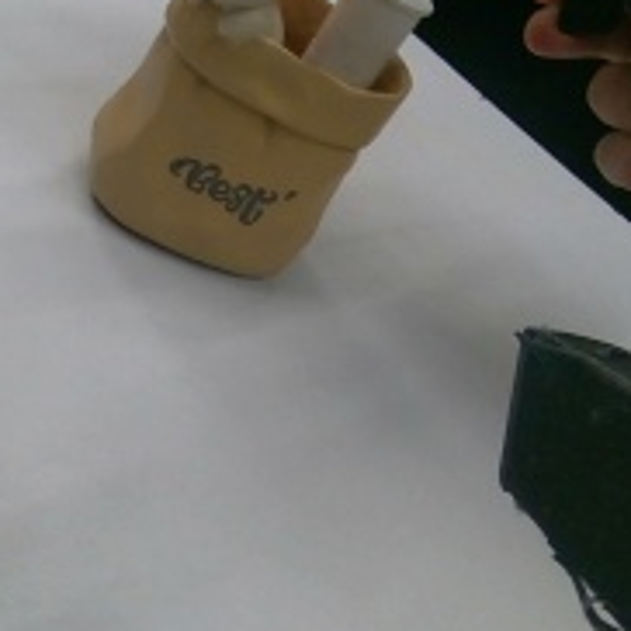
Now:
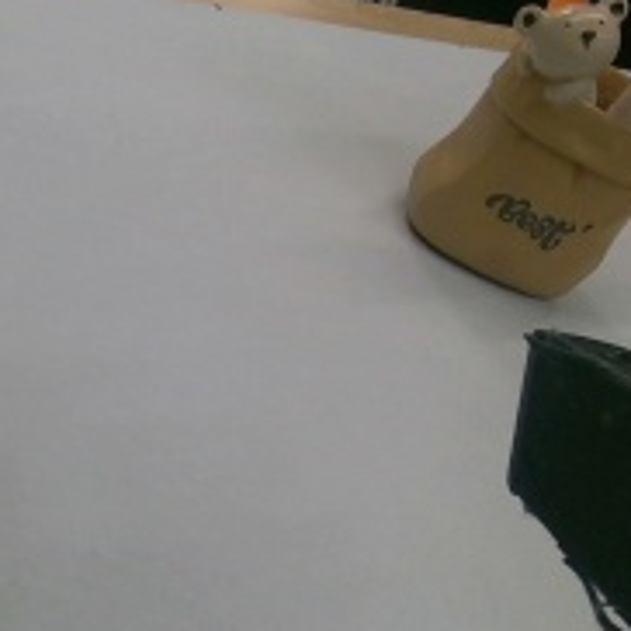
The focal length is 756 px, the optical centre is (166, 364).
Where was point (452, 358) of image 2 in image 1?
[132, 377]
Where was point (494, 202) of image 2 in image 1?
[179, 168]
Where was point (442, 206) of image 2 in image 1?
[122, 174]
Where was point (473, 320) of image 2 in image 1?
[166, 318]
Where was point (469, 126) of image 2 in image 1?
[146, 70]
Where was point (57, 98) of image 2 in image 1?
out of view
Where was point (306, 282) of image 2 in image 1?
out of view
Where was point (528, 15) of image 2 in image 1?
out of view
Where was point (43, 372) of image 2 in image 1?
out of view
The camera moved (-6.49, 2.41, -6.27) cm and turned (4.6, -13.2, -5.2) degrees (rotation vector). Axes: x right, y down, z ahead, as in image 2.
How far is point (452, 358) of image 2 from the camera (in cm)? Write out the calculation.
Same point in image 1: (132, 377)
Lens distortion: small
Without the rotation = (132, 377) rotated by (-4.6, 13.2, 5.2) degrees = (304, 444)
Shift in x = 304 − 452 = -148 px
Pixels from centre = 304 − 166 = 138 px
Depth = (focal length × move right − pixels from centre × move ahead) ÷ shift = (756 × (-6.49) − 138 × (-6.27)) ÷ (-148) = (-4906.44 − (-865.26)) ÷ (-148) = -4041.18 ÷ (-148) = 27.3 cm
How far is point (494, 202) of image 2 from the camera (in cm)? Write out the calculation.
Same point in image 1: (179, 168)
Lens distortion: small
Without the rotation = (179, 168) rotated by (-4.6, 13.2, 5.2) degrees = (371, 236)
Shift in x = 371 − 494 = -123 px
Pixels from centre = 371 − 166 = 205 px
Depth = (focal length × move right − pixels from centre × move ahead) ÷ shift = (756 × (-6.49) − 205 × (-6.27)) ÷ (-123) = (-4906.44 − (-1285.35)) ÷ (-123) = -3621.09 ÷ (-123) = 29.4 cm
